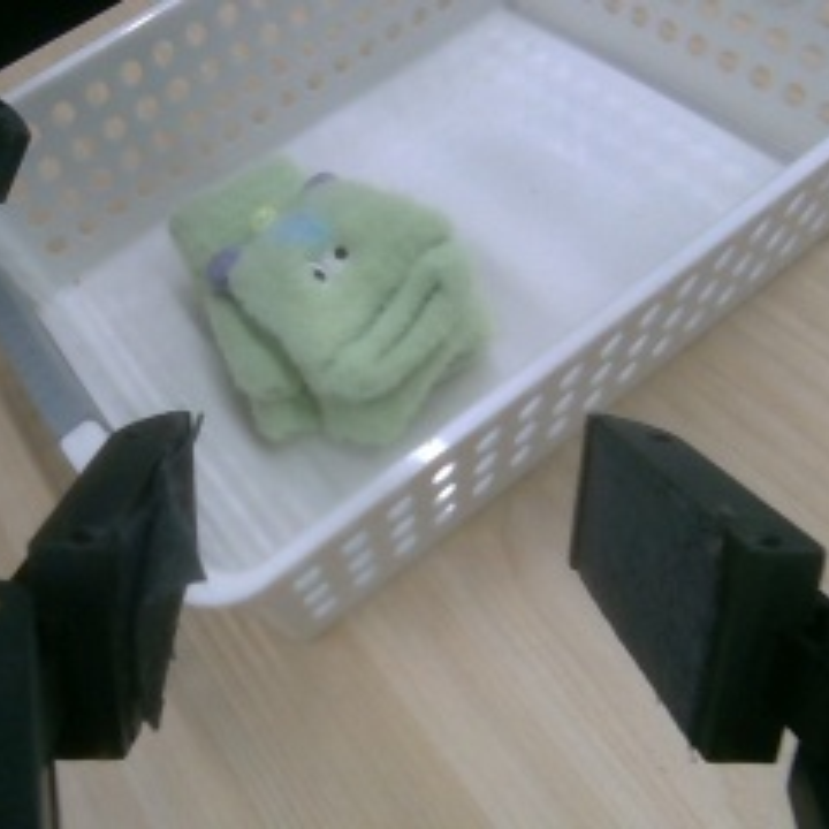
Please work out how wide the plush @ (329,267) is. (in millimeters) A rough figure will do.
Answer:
86 mm
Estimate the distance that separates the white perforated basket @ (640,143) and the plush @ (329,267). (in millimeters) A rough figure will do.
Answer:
158 mm
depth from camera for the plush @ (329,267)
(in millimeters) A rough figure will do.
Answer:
244 mm
